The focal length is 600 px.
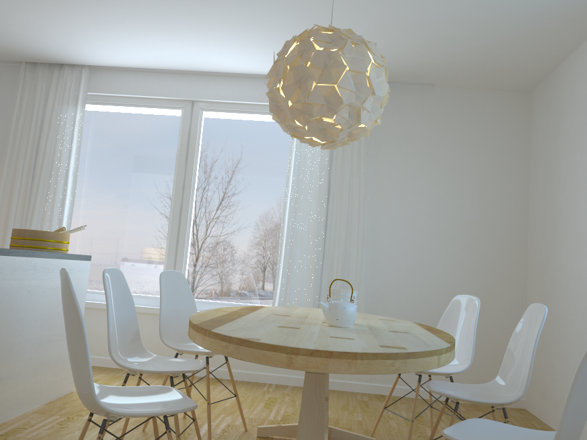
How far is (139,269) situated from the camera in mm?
5446

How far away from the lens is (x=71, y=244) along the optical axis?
5.51 m

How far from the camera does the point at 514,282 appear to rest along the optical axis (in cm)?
511

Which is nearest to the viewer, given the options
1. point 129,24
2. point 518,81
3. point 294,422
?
point 294,422

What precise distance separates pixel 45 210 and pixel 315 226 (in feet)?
8.00

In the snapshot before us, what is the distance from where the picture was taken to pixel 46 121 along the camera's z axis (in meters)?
5.46

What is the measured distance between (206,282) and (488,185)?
8.65 ft

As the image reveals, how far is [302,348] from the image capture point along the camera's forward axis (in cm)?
183

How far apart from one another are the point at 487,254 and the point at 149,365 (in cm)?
327

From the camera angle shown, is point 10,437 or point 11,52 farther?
point 11,52

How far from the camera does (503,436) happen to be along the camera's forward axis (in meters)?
2.10

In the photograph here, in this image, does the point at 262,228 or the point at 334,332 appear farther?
the point at 262,228

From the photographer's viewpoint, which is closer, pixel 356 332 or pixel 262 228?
pixel 356 332

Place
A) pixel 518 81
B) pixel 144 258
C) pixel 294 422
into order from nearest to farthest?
1. pixel 294 422
2. pixel 518 81
3. pixel 144 258

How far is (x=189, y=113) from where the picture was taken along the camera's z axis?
5517mm

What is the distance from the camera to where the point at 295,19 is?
409cm

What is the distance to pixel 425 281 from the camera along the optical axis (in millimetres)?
5162

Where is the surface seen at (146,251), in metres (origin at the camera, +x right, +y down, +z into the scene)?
(-1.34, 0.29, 5.46)

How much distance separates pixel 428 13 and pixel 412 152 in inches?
64.1

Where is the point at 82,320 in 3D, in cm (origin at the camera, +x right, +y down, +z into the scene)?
(-66, 31, 189)

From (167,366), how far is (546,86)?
3.75 meters

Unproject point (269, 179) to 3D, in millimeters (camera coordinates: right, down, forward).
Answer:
(-216, -377, 5440)

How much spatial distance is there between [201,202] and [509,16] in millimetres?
3032
